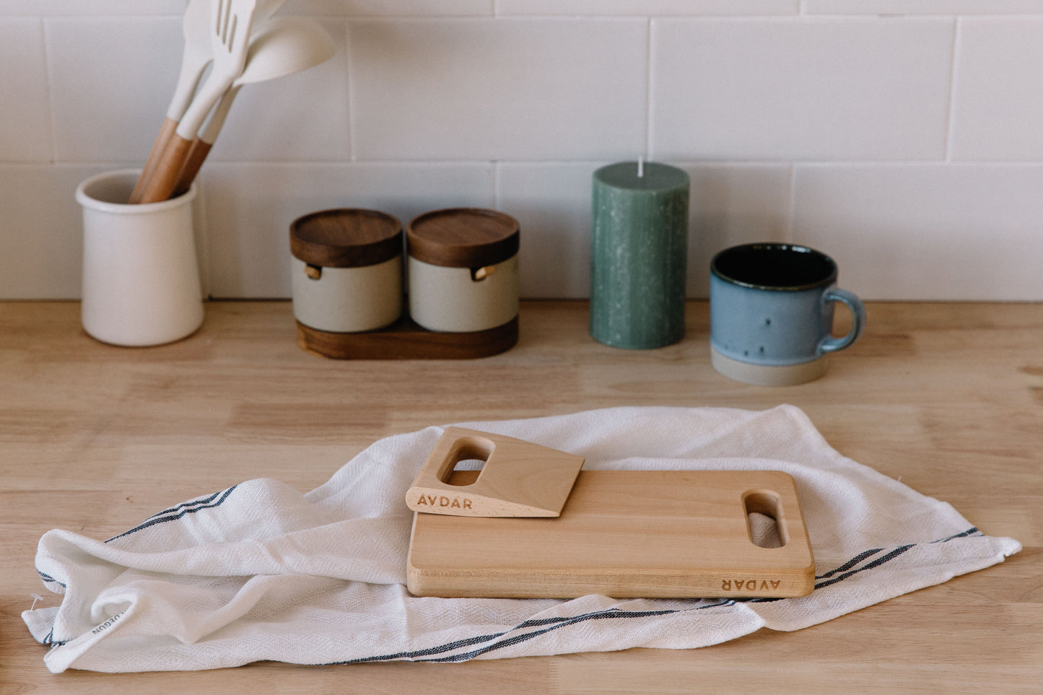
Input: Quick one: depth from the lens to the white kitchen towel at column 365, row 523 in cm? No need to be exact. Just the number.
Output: 102
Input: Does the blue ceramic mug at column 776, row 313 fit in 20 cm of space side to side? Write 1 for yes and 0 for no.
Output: 1
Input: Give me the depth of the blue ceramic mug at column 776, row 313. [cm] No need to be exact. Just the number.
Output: 118
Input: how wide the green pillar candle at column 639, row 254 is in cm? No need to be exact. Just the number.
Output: 7
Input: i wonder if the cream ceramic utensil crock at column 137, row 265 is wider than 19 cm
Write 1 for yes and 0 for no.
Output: 0
